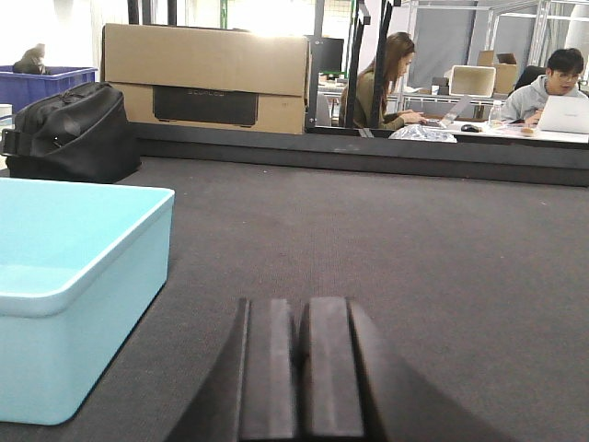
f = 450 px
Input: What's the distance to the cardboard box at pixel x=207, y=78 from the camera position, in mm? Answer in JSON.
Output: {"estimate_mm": 1057}
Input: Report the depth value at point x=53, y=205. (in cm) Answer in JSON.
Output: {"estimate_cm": 48.0}
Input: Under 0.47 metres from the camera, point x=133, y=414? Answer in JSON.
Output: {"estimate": true}
